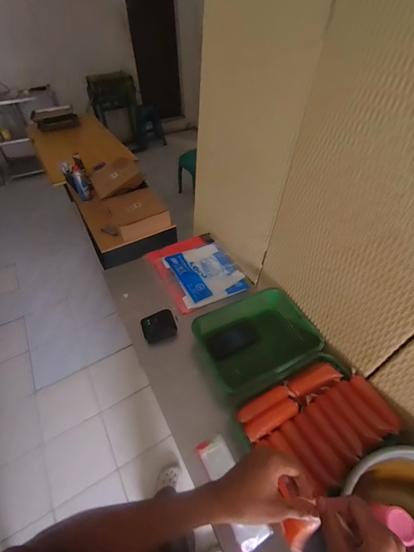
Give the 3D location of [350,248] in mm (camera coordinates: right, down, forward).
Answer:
(349, -68, 666)

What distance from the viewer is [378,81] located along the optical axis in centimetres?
50.6

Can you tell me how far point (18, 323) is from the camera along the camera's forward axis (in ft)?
6.123

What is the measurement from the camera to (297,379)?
2.430 ft

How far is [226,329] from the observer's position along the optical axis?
91.4 cm

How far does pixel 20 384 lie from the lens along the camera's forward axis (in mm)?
1642

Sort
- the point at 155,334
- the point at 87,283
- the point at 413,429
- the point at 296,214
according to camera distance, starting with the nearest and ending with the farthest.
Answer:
the point at 413,429 → the point at 296,214 → the point at 155,334 → the point at 87,283

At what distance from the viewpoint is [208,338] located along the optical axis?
897mm

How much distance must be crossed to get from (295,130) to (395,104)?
0.911ft

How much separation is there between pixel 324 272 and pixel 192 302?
46.1cm

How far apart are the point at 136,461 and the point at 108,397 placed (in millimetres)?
376

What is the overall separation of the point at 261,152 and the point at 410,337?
25.95 inches

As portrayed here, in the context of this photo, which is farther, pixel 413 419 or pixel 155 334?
pixel 155 334

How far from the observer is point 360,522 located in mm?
323

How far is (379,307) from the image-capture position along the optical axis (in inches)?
25.19

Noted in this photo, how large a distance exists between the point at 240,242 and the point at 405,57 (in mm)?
770

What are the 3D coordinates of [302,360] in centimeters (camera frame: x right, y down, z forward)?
(27.4, 24.1, 78.2)

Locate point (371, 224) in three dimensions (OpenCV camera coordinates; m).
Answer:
(0.360, -0.112, 0.600)

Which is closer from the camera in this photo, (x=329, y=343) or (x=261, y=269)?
(x=329, y=343)

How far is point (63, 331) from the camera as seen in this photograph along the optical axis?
1868mm

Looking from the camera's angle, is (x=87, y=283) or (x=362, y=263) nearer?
(x=362, y=263)

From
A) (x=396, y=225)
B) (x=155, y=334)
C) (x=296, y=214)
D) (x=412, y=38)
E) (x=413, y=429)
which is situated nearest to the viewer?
(x=412, y=38)

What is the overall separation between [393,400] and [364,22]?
31.87 inches
